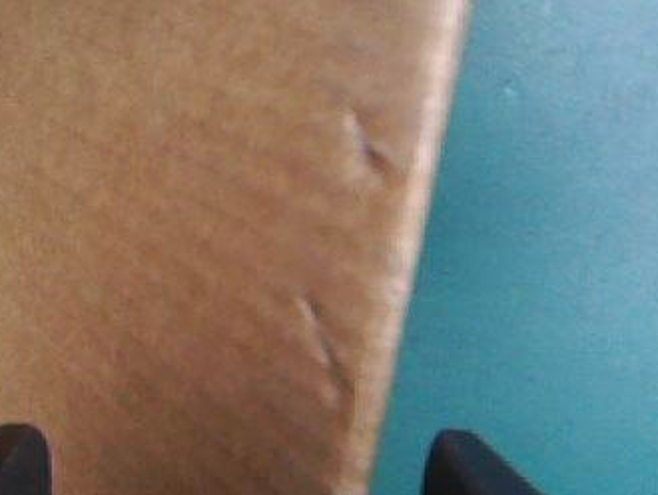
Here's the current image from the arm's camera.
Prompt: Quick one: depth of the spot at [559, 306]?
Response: 202 millimeters, roughly.

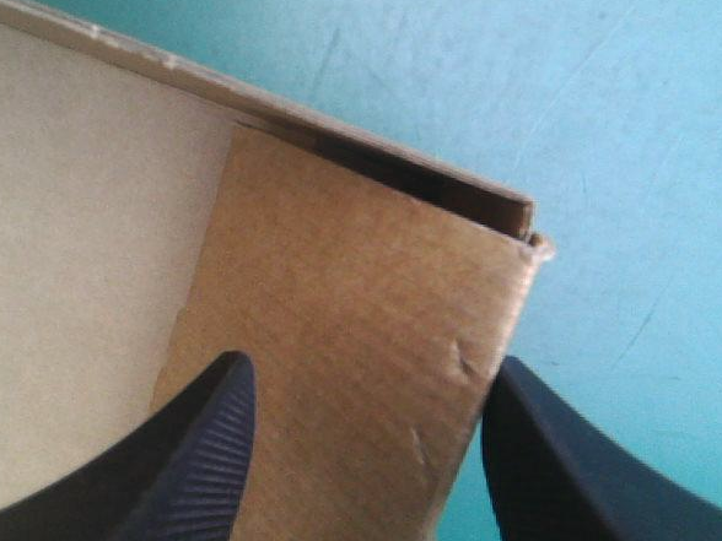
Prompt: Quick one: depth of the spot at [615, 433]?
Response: 236 millimeters, roughly.

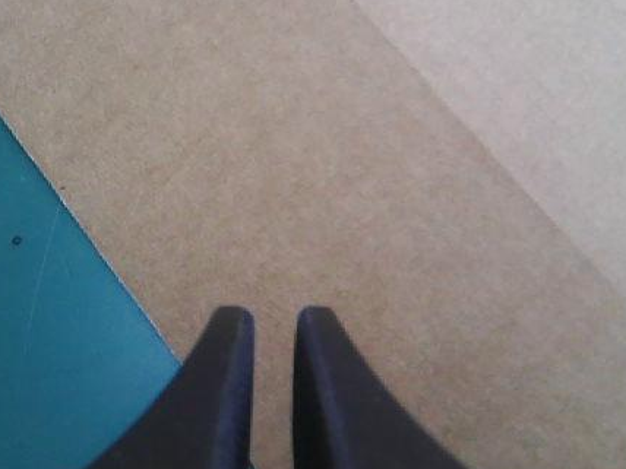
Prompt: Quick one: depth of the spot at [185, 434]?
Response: 82 millimeters, roughly.

